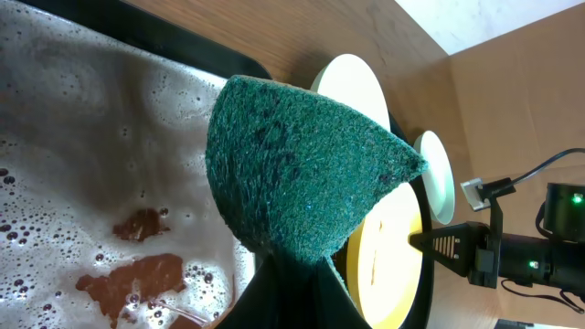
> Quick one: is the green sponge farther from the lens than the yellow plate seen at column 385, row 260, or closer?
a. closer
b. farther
a
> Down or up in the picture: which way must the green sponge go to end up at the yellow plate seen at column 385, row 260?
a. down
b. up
a
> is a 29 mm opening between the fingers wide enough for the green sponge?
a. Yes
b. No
b
